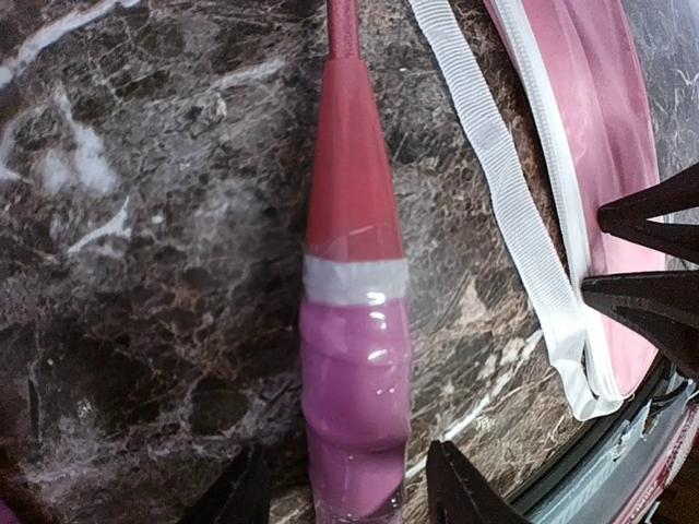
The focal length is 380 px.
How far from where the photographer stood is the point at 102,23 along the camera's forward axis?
0.197 ft

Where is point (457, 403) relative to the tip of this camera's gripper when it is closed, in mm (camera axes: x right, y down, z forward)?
(40, -3, 33)

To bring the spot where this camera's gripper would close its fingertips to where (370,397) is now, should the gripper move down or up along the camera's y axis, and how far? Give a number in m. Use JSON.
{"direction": "up", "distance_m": 0.025}

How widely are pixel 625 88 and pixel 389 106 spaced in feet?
0.517

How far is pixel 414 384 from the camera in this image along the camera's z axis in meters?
0.114

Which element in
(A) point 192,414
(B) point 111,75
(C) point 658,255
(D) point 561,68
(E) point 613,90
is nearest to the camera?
(B) point 111,75

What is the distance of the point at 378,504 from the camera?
3.30 inches

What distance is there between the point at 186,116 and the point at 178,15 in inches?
0.99

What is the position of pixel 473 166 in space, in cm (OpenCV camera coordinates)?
(4.2, -3.0, 11.0)

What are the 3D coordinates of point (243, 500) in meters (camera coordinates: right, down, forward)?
(-0.020, 0.049, 0.066)

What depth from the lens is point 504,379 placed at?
13.5 centimetres

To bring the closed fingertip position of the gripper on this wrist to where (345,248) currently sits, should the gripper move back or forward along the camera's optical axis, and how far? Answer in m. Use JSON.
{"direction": "back", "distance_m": 0.021}

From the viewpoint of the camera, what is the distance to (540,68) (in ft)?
0.354

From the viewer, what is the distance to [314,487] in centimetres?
8.8

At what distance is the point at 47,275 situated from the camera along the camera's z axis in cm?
6.5

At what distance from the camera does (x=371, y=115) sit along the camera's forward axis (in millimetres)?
73

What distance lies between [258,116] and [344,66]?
2.3cm

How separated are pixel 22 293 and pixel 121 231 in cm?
2.9

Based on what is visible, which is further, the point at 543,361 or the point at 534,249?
the point at 543,361

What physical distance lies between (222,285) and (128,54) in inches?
2.28

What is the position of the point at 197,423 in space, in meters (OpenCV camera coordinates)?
(-0.037, 0.041, 0.086)

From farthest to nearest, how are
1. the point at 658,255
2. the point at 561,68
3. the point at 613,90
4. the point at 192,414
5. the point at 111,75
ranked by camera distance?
the point at 658,255 > the point at 613,90 > the point at 561,68 > the point at 192,414 > the point at 111,75

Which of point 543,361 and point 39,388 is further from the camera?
point 543,361

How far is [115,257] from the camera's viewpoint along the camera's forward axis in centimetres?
7.2

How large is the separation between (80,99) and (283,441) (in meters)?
0.101

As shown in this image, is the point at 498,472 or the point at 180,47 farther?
the point at 498,472

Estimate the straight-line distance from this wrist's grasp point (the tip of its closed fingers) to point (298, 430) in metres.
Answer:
0.017
